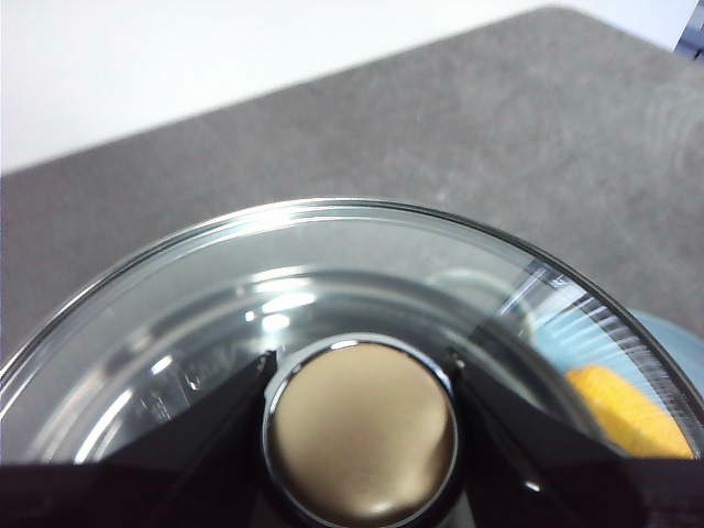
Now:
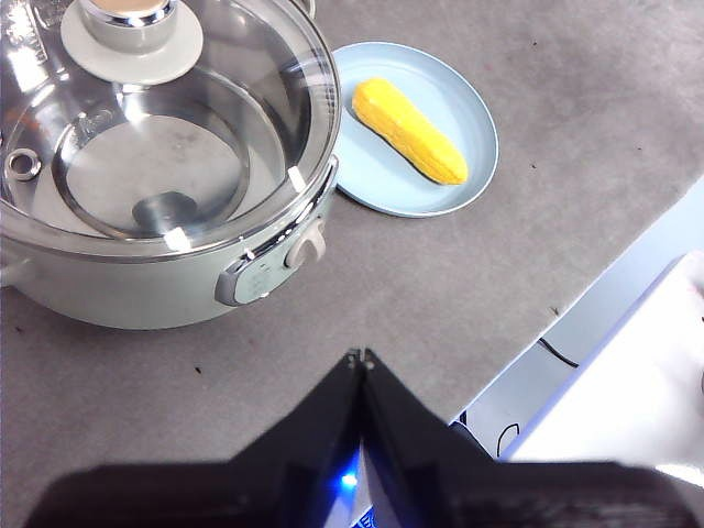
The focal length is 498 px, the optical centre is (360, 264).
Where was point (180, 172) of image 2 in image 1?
out of view
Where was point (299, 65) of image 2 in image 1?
hidden
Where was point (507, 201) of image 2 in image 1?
out of view
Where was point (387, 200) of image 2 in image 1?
out of view
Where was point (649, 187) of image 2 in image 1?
out of view
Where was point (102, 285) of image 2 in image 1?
out of view
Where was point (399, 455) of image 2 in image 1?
on the gripper
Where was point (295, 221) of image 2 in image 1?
out of view
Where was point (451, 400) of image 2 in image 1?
out of view
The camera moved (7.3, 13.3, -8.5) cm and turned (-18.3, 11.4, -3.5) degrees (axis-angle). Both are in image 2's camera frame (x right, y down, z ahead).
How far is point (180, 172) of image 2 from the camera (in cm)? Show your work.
Match in image 1: out of view, so can't triangulate
Depth by eye ~ 38.4 cm
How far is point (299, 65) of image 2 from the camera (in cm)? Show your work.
Match in image 1: hidden, so can't triangulate
Depth by eye ~ 34.7 cm
